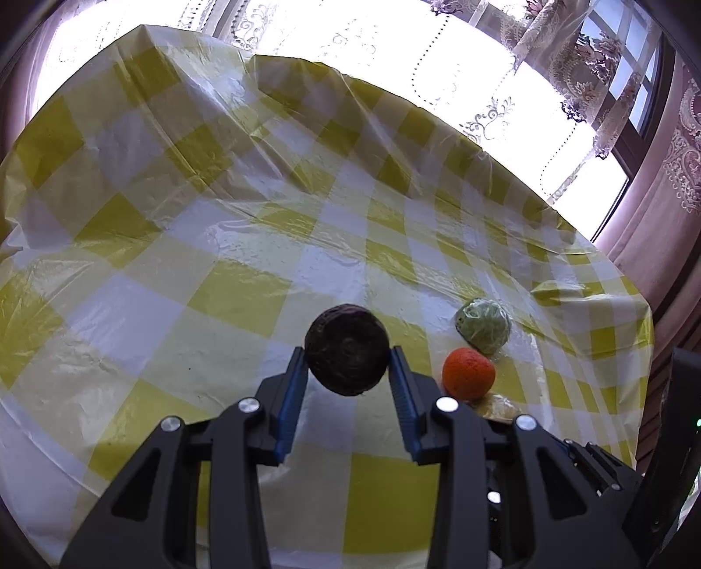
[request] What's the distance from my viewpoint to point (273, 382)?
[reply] 9.1 cm
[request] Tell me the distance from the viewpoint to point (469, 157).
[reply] 45.5 cm
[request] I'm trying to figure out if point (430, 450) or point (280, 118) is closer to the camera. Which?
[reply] point (430, 450)
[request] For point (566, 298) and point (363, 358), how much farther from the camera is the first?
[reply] 27.3 cm
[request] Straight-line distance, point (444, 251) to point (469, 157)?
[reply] 24.9 cm
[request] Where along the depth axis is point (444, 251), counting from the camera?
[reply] 36.4 cm
